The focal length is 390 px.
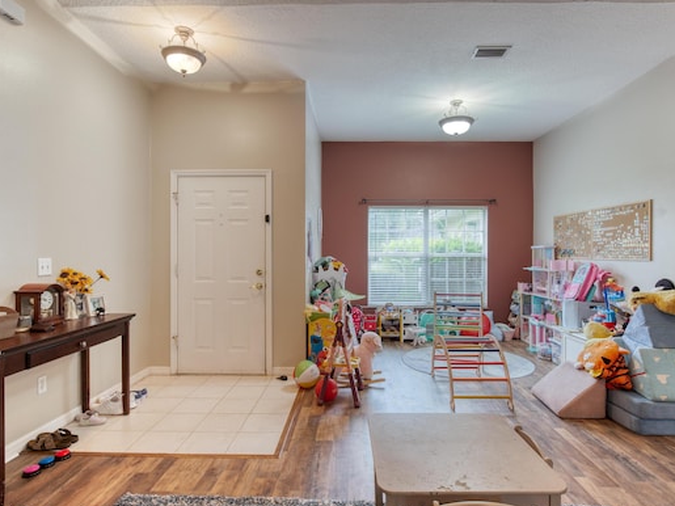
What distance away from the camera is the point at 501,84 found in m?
3.83

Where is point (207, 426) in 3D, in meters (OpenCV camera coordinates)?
(-0.92, 1.24, 2.73)

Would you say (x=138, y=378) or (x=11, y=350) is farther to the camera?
(x=138, y=378)

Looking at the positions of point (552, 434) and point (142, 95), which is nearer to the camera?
point (552, 434)

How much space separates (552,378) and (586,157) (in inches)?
109

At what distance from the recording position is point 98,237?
316 centimetres

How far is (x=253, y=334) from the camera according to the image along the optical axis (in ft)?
12.7

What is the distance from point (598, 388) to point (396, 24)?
3110 millimetres

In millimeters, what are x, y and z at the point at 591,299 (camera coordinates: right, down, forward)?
(2785, 513, 4177)

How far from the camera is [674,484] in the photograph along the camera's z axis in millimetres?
2028

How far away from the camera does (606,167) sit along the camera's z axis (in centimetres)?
418

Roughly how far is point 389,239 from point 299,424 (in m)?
3.58

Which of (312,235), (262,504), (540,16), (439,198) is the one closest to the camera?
(262,504)

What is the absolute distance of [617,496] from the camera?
193cm

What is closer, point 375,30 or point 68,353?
point 68,353

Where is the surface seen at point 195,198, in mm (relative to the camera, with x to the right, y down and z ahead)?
(-1421, -543, 3902)

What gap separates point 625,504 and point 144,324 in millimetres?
3876

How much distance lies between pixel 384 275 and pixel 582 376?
10.4 ft

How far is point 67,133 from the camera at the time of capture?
2.81 metres

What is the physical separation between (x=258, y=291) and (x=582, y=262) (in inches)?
147

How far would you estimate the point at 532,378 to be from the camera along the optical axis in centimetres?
382

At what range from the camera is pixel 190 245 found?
154 inches

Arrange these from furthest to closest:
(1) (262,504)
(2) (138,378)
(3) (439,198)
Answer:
(3) (439,198), (2) (138,378), (1) (262,504)
